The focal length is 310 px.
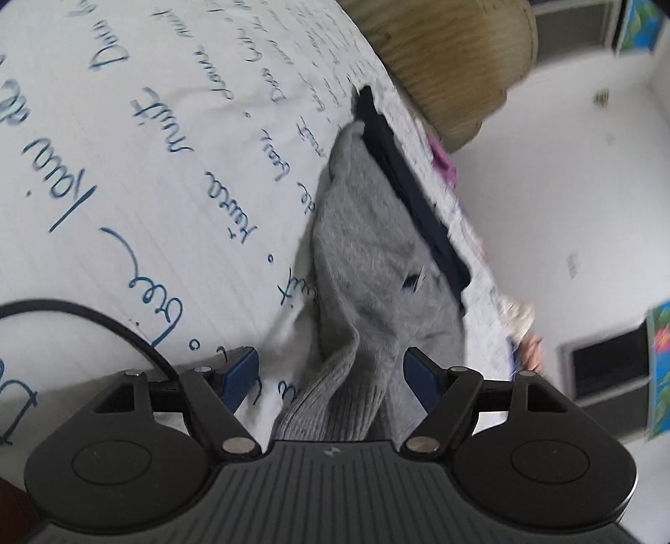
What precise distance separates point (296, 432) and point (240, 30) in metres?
0.297

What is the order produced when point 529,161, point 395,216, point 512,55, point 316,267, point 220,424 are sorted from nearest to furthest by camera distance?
point 220,424 < point 316,267 < point 395,216 < point 512,55 < point 529,161

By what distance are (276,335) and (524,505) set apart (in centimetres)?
14.4

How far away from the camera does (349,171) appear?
0.954 feet

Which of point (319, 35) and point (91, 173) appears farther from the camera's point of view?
point (319, 35)

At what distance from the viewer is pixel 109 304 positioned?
90mm

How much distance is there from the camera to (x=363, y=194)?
12.12 inches

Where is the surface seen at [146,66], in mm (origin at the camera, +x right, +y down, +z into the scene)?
(-98, -113, 114)

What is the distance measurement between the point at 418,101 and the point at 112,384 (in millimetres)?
1718

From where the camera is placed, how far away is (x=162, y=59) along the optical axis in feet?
0.405

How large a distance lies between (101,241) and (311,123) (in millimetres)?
219

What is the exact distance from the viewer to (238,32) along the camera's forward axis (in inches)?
7.45

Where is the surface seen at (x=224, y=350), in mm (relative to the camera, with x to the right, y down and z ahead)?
(-48, 31, 130)

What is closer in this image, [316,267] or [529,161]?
[316,267]

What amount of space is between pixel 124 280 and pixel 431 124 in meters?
1.948

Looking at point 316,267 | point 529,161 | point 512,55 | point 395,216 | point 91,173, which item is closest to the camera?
point 91,173

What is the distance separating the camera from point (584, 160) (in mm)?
1660

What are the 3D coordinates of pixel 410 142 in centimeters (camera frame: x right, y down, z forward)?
(17.9, -32.2, 66.2)

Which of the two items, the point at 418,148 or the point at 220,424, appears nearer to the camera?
the point at 220,424

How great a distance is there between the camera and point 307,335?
0.188 metres

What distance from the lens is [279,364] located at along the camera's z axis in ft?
0.534

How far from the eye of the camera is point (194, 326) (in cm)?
12.1

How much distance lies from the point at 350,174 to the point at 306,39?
8.66 inches
